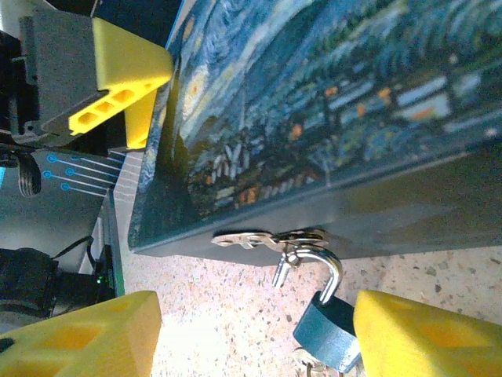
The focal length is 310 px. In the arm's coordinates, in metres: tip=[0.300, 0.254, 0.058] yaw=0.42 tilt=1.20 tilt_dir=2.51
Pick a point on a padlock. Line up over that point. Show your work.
Padlock: pixel (327, 336)
Spot straight below the gripper: (322, 311)
Gap right in the picture ≈ 0.000 m
Gap up in the picture ≈ -0.008 m
Picture right, in the arm's axes = (cos(yaw), sin(yaw)) = (cos(0.42), sin(0.42)) = (0.913, 0.408)
Picture up, in the arm's axes = (-sin(yaw), cos(yaw)) = (-0.408, 0.913)
Move = gap right * picture right + gap up * picture up = 0.000 * (0.913, 0.408) + (-0.008) * (-0.408, 0.913) = (0.003, -0.007) m
New position = tip + move = (0.300, 0.254) + (0.003, -0.007) = (0.303, 0.247) m
Length of the move = sqrt(0.003^2 + (-0.007)^2) = 0.008 m
Lined up to begin with (within 0.02 m)? 0.008 < 0.02, so yes
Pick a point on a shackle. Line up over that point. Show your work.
Shackle: pixel (336, 270)
Spot straight below the gripper: (322, 311)
Gap right in the picture ≈ 0.015 m
Gap up in the picture ≈ 0.011 m
Picture right, in the arm's axes = (cos(yaw), sin(yaw)) = (cos(0.42), sin(0.42)) = (0.913, 0.408)
Picture up, in the arm's axes = (-sin(yaw), cos(yaw)) = (-0.408, 0.913)
Move = gap right * picture right + gap up * picture up = 0.015 * (0.913, 0.408) + 0.011 * (-0.408, 0.913) = (0.009, 0.016) m
New position = tip + move = (0.300, 0.254) + (0.009, 0.016) = (0.309, 0.270) m
Length of the move = sqrt(0.009^2 + 0.016^2) = 0.018 m
Lined up to begin with (within 0.02 m)? 0.018 < 0.02, so yes
